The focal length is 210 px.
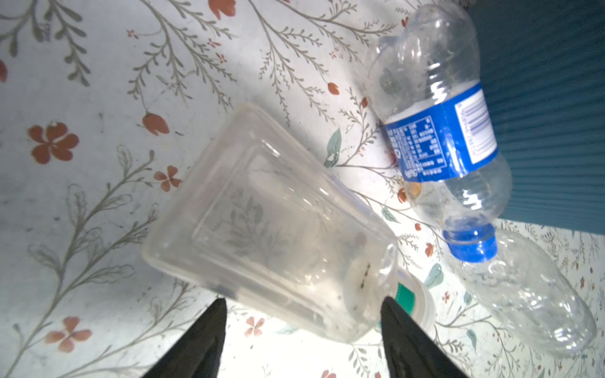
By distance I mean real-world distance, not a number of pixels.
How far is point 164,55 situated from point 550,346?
0.34 metres

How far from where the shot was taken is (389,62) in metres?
0.12

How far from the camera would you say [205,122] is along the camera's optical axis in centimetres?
11.6

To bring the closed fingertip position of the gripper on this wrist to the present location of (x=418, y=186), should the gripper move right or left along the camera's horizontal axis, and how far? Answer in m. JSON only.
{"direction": "right", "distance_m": 0.076}

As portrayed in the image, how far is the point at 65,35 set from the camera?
94 millimetres

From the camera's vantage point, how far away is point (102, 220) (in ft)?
0.32

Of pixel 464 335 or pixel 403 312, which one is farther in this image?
pixel 464 335

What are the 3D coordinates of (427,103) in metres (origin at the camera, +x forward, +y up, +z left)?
(0.114, 0.043, -0.067)

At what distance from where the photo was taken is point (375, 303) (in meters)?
0.16

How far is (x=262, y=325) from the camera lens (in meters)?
0.13

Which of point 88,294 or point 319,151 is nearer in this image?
point 88,294

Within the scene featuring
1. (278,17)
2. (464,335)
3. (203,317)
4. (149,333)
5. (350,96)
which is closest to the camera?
(203,317)

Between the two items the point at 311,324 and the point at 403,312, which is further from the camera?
the point at 311,324

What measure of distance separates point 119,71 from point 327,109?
11.5 centimetres

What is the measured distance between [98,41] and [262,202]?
10.5 centimetres

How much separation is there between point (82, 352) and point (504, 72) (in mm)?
271

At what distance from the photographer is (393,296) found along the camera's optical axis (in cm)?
16.5

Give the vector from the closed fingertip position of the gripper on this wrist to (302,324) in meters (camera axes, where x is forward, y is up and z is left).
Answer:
(0.044, -0.031, 0.000)

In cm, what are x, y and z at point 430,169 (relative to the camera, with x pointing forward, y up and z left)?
(12.6, 1.1, -7.5)

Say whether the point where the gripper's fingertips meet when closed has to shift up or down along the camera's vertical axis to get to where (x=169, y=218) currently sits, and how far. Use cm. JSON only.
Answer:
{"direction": "up", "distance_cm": 3.7}

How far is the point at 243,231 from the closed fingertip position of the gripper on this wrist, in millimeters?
52

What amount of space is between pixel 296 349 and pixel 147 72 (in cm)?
17.1

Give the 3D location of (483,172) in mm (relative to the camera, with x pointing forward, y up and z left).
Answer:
(121, 9, -103)

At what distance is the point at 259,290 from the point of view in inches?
4.96

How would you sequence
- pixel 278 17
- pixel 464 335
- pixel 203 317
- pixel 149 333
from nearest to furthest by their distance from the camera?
1. pixel 203 317
2. pixel 149 333
3. pixel 278 17
4. pixel 464 335

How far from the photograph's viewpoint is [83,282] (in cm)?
9.6

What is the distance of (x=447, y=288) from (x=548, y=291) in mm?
65
